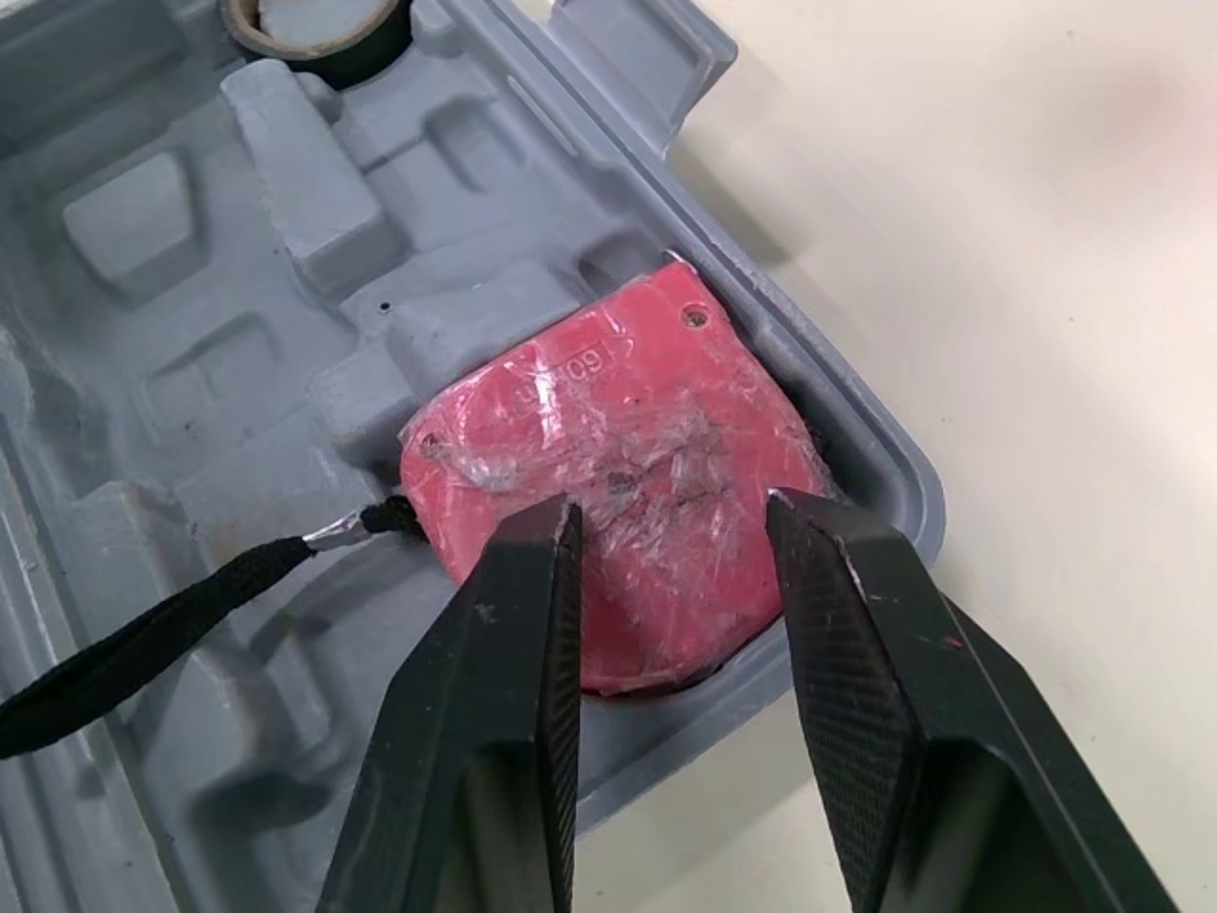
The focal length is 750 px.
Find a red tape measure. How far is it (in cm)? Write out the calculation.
Location: (630, 428)
Edge pixels: (532, 339), (722, 659)
Size in pixels = √((722 − 532)² + (659 − 339)²) = 372 px
True size ≈ 5.6 cm
Distance from the camera = focal length × true size ÷ size in pixels = 750 × 5.6 ÷ 372 = 11.3 cm
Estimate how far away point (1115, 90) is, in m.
0.142
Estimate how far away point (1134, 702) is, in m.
0.105
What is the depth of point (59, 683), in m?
0.098
